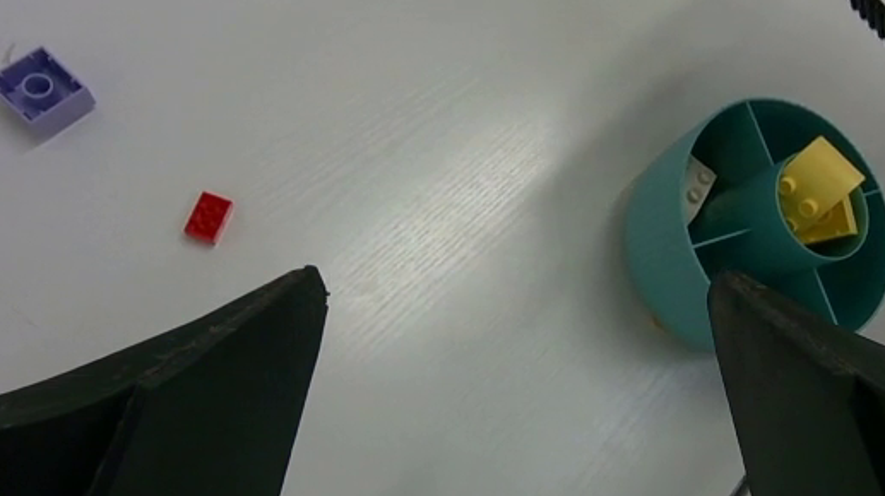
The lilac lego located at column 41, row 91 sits fourteen inches from the camera.
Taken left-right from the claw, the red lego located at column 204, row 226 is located seven inches to the left.
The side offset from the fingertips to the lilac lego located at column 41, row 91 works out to ten inches to the left.
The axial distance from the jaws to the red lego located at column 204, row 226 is five inches.
